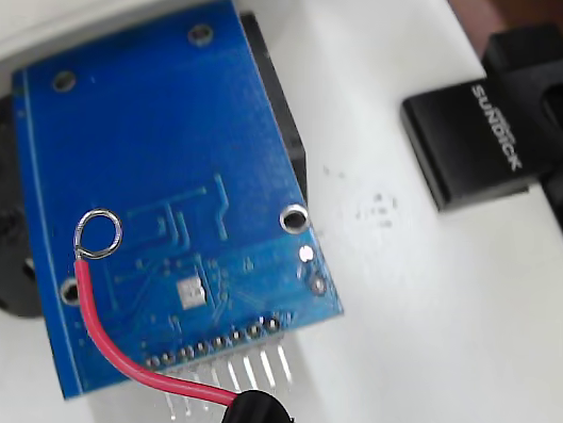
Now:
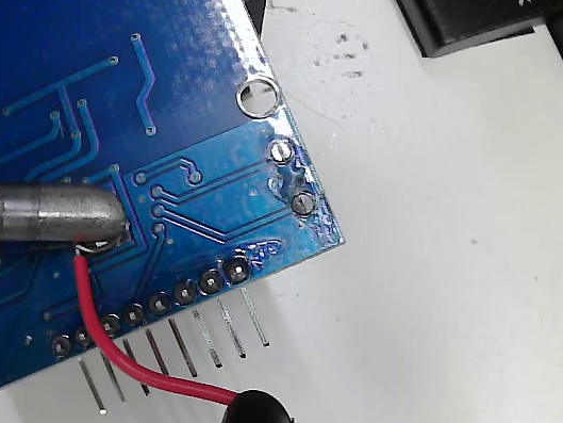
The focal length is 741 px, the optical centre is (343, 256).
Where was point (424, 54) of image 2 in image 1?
[439, 209]
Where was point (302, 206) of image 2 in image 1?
[317, 289]
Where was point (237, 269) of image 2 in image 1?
[272, 324]
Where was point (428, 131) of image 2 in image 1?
[440, 269]
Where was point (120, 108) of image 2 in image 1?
[205, 220]
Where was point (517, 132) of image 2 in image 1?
[511, 270]
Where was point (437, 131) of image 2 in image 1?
[447, 269]
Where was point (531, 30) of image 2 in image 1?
[525, 190]
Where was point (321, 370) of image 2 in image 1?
out of view
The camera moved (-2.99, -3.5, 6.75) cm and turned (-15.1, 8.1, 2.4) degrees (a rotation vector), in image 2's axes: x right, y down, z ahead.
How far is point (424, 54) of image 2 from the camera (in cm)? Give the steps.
Same point in image 1: (439, 209)
Lens distortion: too large to triangulate
Depth ~ 21.9 cm
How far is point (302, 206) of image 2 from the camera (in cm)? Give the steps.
Same point in image 1: (317, 289)
Lens distortion: small
Corrected for the turn = (317, 289) rotated by (15.1, -8.1, -2.4) degrees = (206, 93)
Shift in y = 93 - 206 = -113 px
Pixels from centre = 93 - 256 = -163 px
Depth = (focal length * move down - pixels from centre * move ahead) / shift = (741 * (-3.5) - (-163) * 6.75) / (-113) = (-2593.5 - (-1100.25)) / (-113) = -1493.25 / (-113) = 13.2 cm
